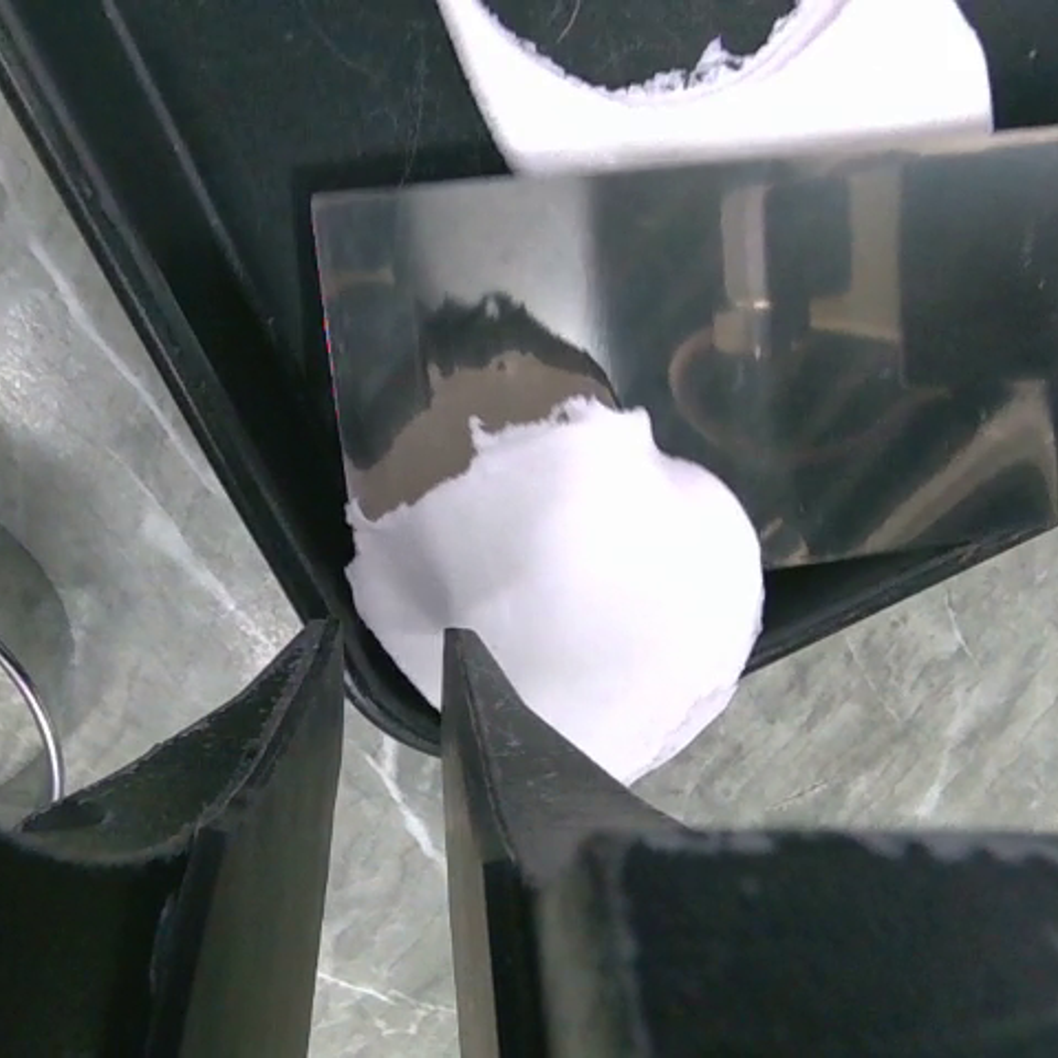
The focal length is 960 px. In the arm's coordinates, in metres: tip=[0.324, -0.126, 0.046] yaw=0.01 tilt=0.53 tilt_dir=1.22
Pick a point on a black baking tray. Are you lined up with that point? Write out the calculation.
Black baking tray: at (206, 109)
Going straight down, the gripper lands at: (379, 599)
Gap right in the image ≈ -0.023 m
Gap up in the image ≈ 0.078 m
Image right, in the arm's axes = (cos(yaw), sin(yaw)) = (cos(0.01), sin(0.01)) = (1.000, 0.010)
Image up, in the arm's axes = (-sin(yaw), cos(yaw)) = (-0.010, 1.000)
Move = gap right × image right + gap up × image up = -0.023 × (1.000, 0.010) + 0.078 × (-0.010, 1.000) = (-0.024, 0.078) m
Goal = tip + move = (0.324, -0.126) + (-0.024, 0.078) = (0.300, -0.048) m
Length of the move = √((-0.024)² + 0.078²) = 0.082 m
Lined up (within 0.02 m)? 0.082 ≥ 0.02, so no
